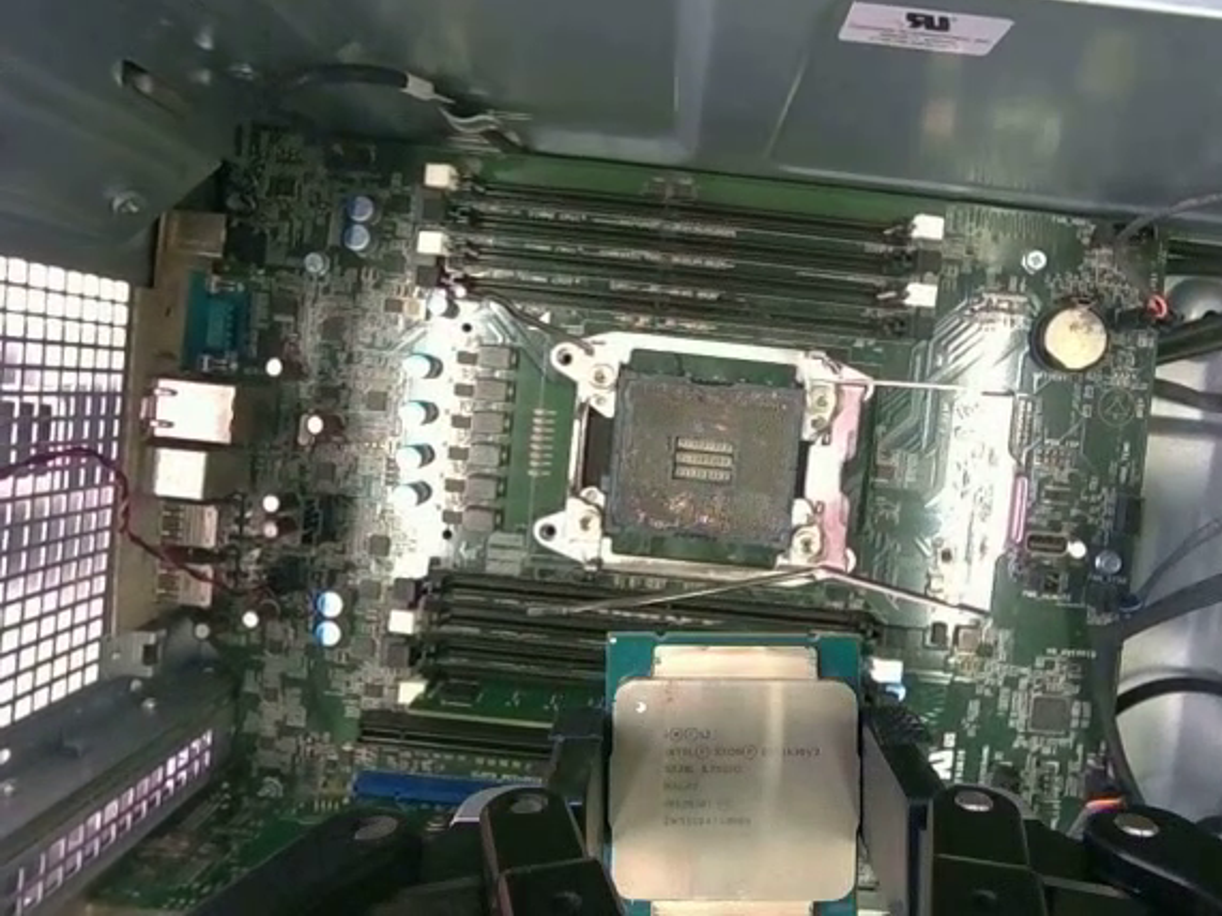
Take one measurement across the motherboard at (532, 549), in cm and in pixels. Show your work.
Physical size ≈ 30.0 cm
Endpoints: (162, 513), (1105, 606)
Size in the image = √((1105 - 162)² + (606 - 513)²) = 948 px
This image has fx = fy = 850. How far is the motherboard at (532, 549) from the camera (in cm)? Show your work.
Depth = focal length · physical size / size in the image = 850 · 30.0 / 948 = 26.9 cm
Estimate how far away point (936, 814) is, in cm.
10.4
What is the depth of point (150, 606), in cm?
25.2
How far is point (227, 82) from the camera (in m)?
0.217
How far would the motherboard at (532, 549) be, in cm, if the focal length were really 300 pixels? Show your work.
Depth = focal length · physical size / size in the image = 300 · 30.0 / 948 = 9.5 cm
